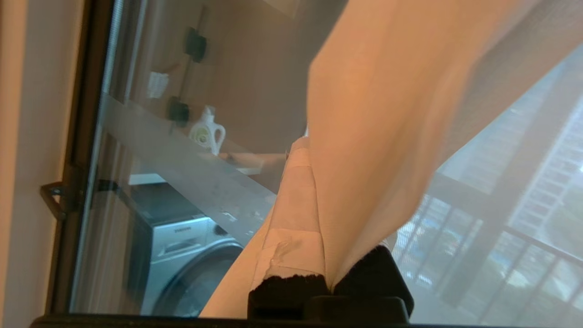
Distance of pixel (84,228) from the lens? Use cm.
about 67.9 cm

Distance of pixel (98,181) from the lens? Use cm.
about 65.6 cm

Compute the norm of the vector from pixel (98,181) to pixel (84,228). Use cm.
about 12.2 cm

